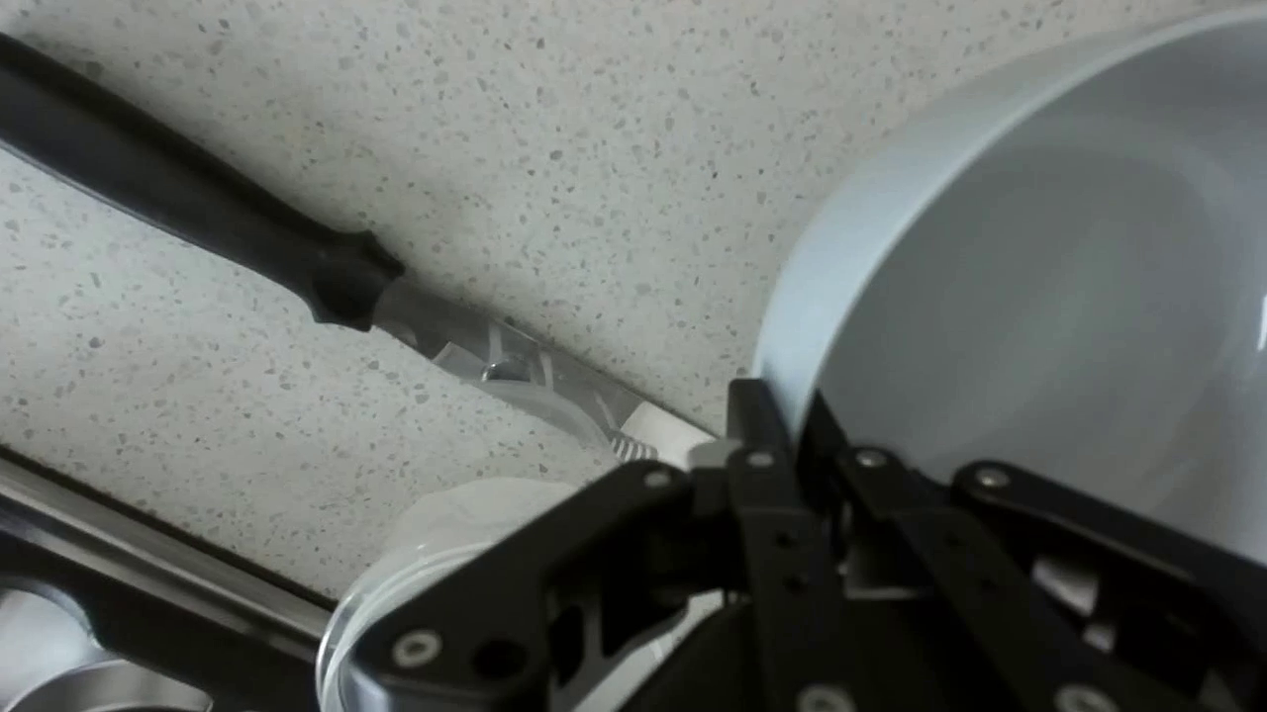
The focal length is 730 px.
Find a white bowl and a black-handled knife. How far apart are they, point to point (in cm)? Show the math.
White bowl: at (1018, 310), depth ≈ 21.3 cm
Black-handled knife: at (72, 127), depth ≈ 20.7 cm
Offset across the image ≈ 27.7 cm
Depth offset = 21.3 - 20.7 = 0.6 cm
Distance = sqrt(offset across the image^2 + depth offset^2) = sqrt(27.7^2 + 0.6^2) = 27.7 cm
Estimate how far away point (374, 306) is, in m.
0.246
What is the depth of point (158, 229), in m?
0.237
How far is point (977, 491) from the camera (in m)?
0.118
